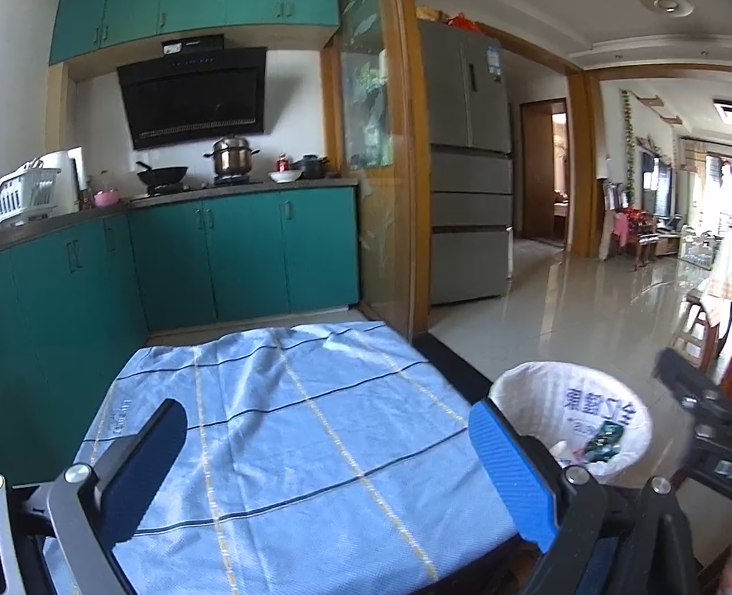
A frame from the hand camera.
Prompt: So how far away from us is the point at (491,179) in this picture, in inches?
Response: About 80.0 in

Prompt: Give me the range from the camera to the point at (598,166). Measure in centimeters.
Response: About 336.4 cm

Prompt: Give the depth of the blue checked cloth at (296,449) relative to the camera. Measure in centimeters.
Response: About 37.4 cm

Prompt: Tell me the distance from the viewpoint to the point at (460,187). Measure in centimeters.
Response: About 196.7 cm

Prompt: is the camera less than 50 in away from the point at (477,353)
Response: No

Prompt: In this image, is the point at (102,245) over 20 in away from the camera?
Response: Yes

